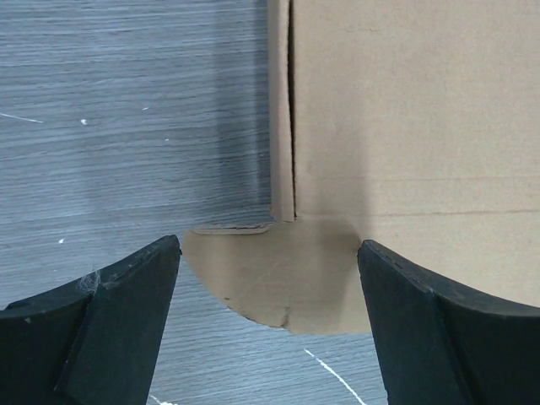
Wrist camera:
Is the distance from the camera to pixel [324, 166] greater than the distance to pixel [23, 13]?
no

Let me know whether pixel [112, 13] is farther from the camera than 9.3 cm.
yes

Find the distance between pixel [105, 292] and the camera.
approximately 8.6 cm

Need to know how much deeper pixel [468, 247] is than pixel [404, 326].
approximately 6.1 cm

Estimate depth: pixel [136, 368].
approximately 10.5 cm

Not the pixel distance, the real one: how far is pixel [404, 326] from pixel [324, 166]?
approximately 7.6 cm

